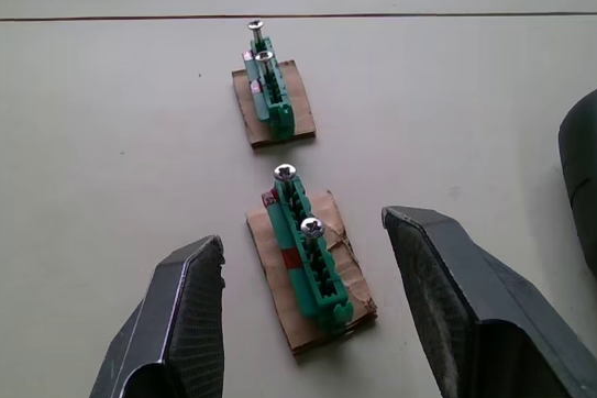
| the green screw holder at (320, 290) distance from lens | 4.6 in |
